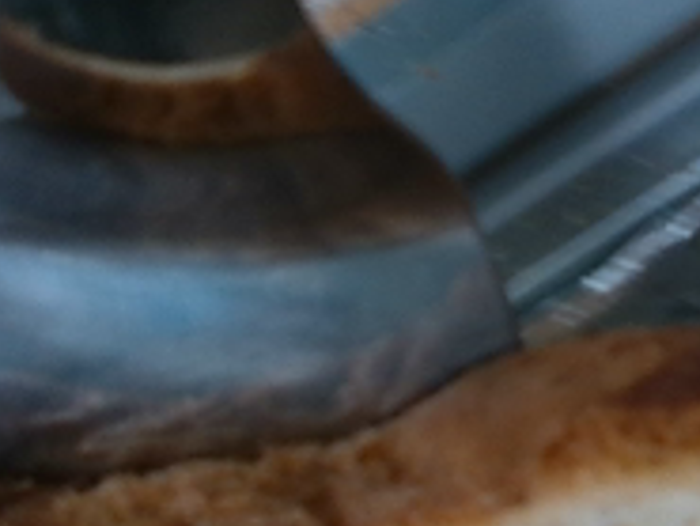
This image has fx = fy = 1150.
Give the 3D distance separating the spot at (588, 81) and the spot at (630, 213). 1.7 cm.
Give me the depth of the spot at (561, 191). 13.5 cm.
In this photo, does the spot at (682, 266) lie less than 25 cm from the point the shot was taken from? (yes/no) Yes.
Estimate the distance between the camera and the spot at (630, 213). 13.5 cm.
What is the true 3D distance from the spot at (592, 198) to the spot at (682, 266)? 1.5 cm.
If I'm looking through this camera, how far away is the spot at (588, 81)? 13.8 cm.
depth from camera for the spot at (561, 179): 13.4 cm.
